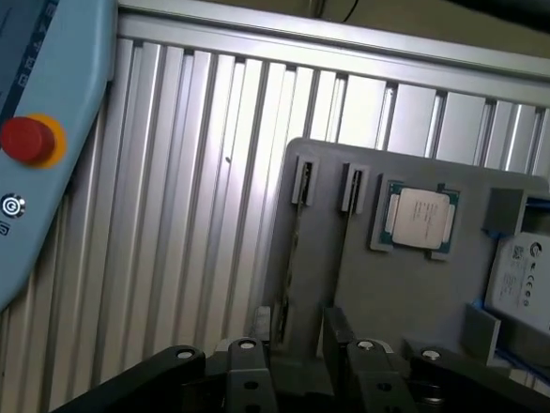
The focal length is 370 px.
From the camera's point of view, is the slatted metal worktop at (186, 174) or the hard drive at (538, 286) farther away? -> the slatted metal worktop
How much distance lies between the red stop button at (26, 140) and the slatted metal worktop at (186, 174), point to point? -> approx. 108 millimetres
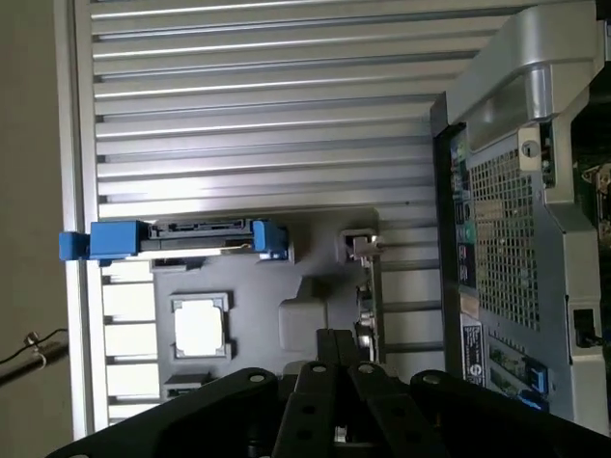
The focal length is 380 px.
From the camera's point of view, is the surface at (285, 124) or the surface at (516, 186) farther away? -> the surface at (285, 124)
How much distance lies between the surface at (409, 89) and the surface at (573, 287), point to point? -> approx. 243 millimetres
